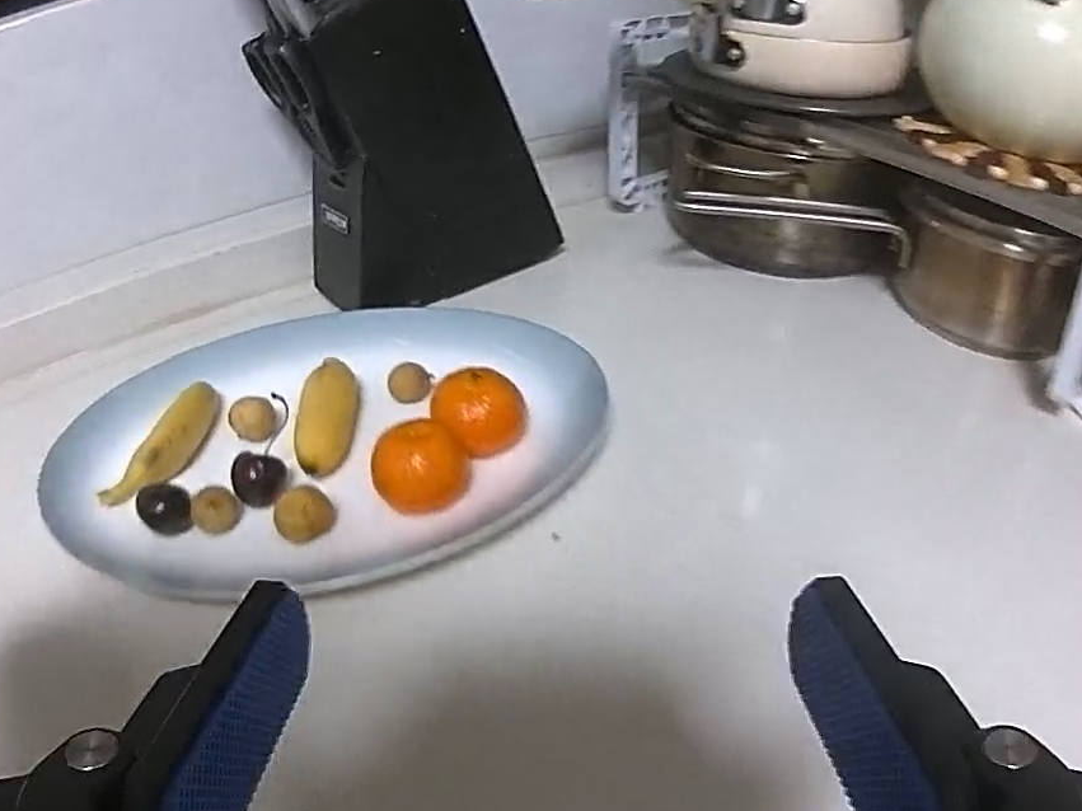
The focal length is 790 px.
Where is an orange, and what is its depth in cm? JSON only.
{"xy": [482, 406], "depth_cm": 38.3}
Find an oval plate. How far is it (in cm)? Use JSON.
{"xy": [376, 544], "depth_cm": 34.9}
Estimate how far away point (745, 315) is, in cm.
51.9
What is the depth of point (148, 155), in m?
0.488
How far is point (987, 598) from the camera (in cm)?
30.5
